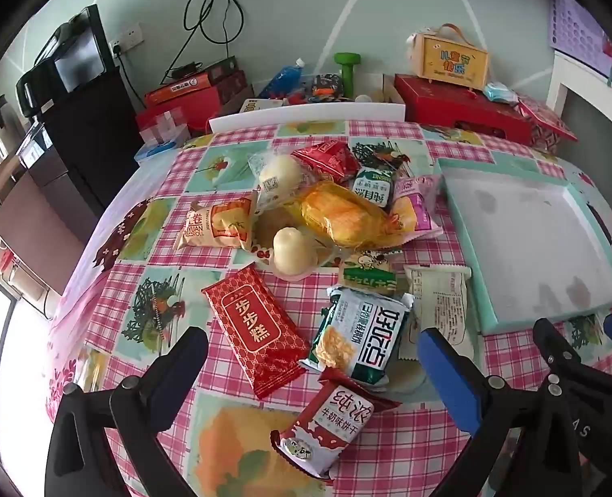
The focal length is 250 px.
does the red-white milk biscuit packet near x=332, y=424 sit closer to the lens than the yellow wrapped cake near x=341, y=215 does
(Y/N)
Y

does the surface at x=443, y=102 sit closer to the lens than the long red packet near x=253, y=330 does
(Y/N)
N

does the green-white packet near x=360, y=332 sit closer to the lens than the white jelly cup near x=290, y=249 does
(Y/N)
Y

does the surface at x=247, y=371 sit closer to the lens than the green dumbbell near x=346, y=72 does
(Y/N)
Y

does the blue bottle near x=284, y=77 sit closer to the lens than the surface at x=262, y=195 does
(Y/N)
N

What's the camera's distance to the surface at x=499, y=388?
Approximately 2.0 in.

